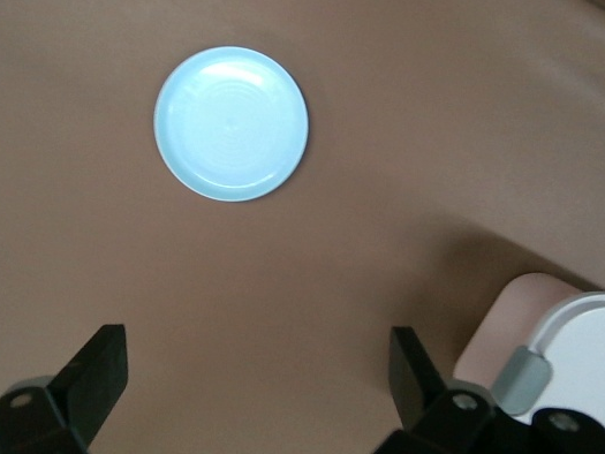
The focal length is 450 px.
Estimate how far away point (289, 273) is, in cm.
58.1
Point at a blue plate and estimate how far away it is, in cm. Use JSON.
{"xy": [231, 121], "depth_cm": 55.1}
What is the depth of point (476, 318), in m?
0.58
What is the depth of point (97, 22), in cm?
54.7
